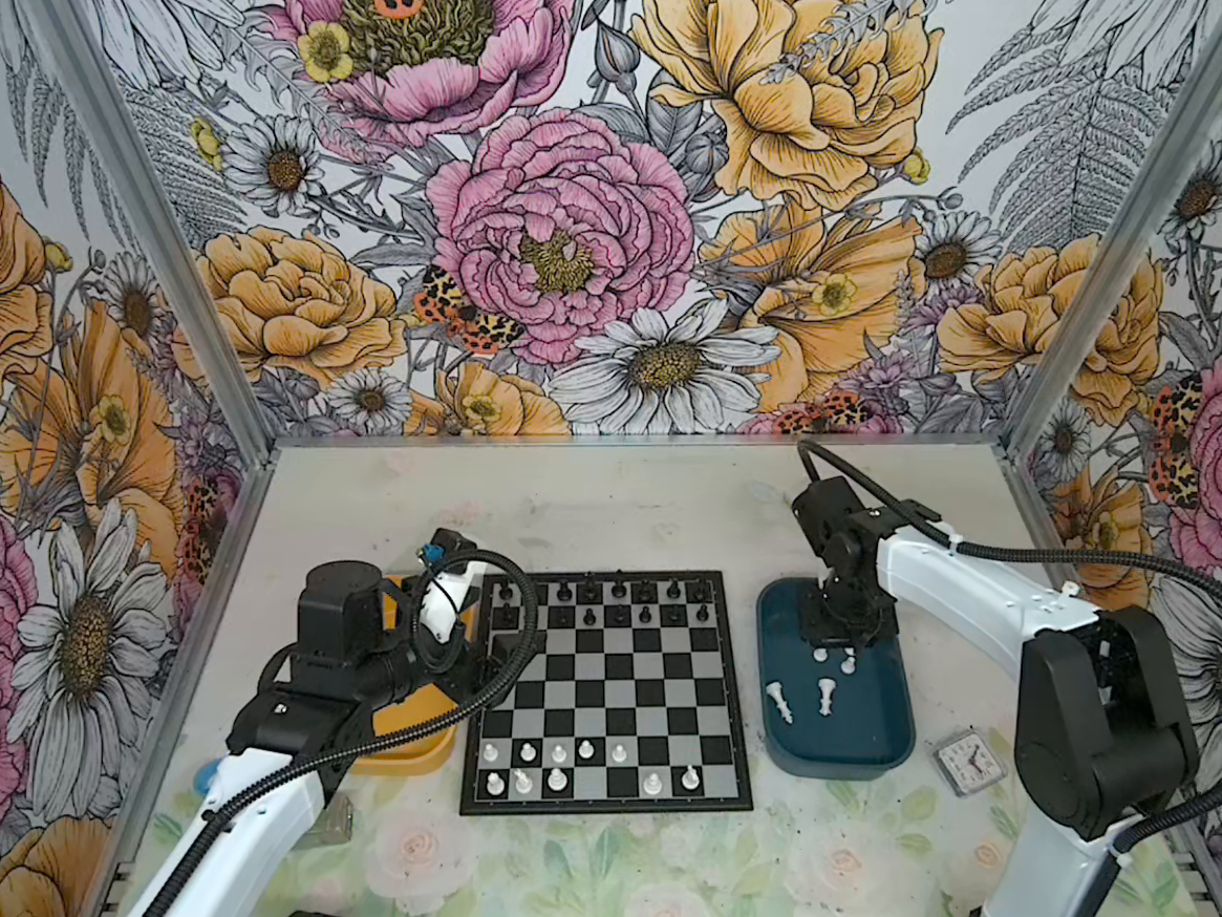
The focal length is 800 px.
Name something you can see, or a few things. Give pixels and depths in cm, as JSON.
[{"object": "black white chessboard", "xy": [627, 704], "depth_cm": 93.6}]
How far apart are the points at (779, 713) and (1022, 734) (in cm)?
41.9
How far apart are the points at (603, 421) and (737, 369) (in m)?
0.226
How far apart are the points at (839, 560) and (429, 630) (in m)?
0.372
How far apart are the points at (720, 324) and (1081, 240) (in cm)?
46.9
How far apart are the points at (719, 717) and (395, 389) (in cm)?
68.0
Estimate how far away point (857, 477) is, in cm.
70.1
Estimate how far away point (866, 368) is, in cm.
118.2
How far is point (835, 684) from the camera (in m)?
0.954
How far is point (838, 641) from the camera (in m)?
0.847
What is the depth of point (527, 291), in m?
1.072
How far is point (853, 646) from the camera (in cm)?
85.6
